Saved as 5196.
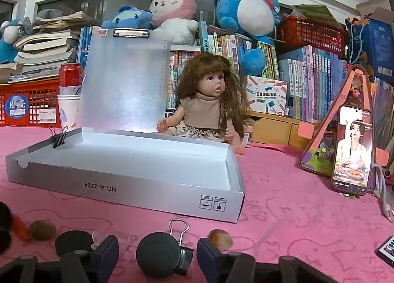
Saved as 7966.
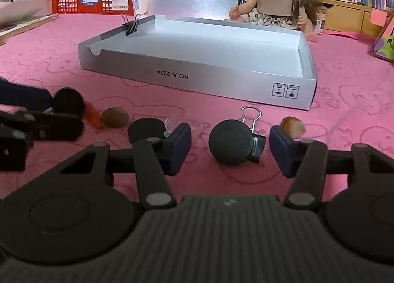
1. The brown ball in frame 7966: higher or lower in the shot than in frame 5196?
higher
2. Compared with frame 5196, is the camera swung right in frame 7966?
no
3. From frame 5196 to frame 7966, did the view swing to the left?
yes
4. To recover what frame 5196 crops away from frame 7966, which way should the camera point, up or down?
down
